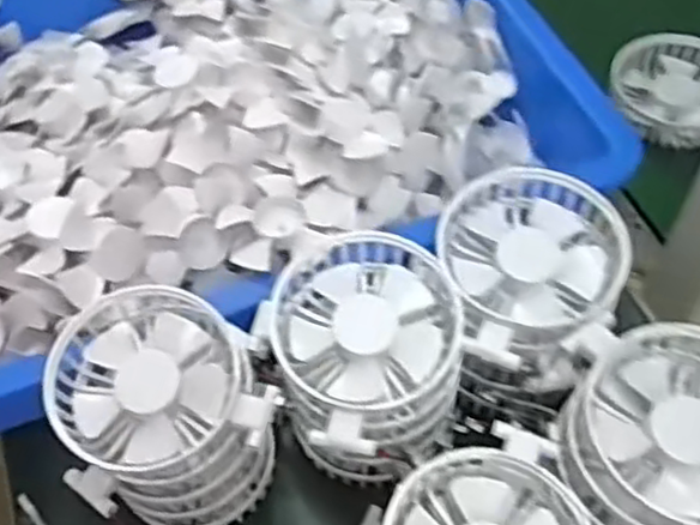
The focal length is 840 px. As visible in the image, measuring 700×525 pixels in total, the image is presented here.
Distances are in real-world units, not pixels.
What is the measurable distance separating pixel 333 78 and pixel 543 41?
150 millimetres

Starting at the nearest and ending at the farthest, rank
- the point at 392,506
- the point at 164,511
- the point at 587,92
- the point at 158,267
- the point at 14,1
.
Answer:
the point at 392,506 < the point at 164,511 < the point at 158,267 < the point at 587,92 < the point at 14,1

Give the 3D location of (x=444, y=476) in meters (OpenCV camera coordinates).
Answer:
(0.043, 0.100, 0.396)

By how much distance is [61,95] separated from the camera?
0.567m

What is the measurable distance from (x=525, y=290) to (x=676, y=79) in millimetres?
290

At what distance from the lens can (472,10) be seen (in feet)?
1.950

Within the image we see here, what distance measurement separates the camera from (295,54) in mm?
524

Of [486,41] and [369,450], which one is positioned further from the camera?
[486,41]

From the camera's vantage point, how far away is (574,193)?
44.5 cm

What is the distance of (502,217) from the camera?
0.450m

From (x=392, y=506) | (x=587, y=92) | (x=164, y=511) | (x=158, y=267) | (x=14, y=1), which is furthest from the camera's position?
(x=14, y=1)

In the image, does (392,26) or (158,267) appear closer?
(158,267)

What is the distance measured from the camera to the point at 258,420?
37.8 cm

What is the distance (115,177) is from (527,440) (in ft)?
0.892

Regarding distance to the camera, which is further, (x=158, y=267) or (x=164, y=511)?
(x=158, y=267)

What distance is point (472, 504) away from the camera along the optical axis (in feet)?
1.300

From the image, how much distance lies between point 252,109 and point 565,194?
19.4cm

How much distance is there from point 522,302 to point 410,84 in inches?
7.51

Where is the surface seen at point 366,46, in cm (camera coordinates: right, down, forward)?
(1.0, -14.5, 56.4)

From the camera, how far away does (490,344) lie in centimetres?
39.8

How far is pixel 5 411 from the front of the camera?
1.551 ft

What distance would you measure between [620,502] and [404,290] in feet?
0.442

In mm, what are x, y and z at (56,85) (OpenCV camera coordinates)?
(-206, -124, 572)
